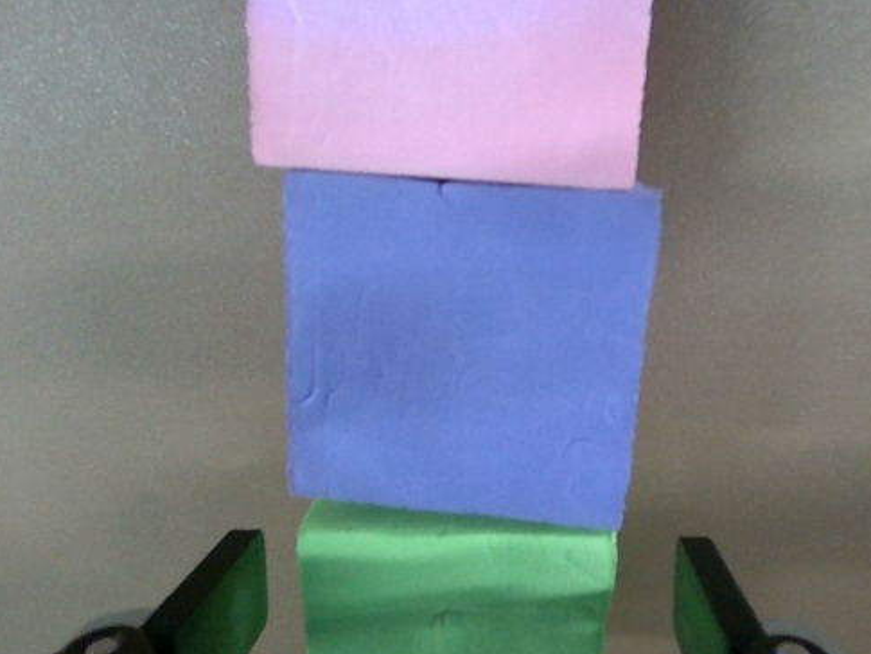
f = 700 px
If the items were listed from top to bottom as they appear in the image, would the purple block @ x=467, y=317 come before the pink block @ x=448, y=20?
no
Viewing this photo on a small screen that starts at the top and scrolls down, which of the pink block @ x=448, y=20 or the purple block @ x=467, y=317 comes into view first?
the pink block
